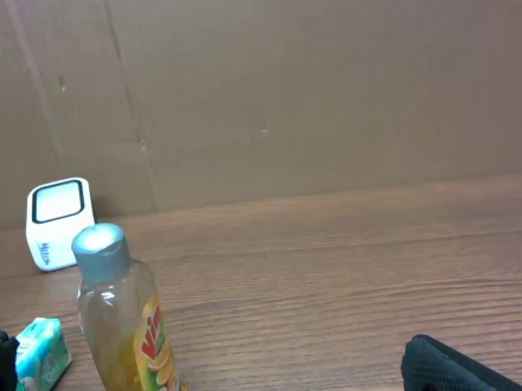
As seen from the camera, a string stretched from the gripper to the teal packet at x=42, y=360 would run in which direction, left or right? Return JSON.
Answer: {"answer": "left"}
Cropping away the half of the image without the yellow bottle at x=119, y=301, which half would be kept, left or right? Return JSON.
Answer: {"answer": "left"}
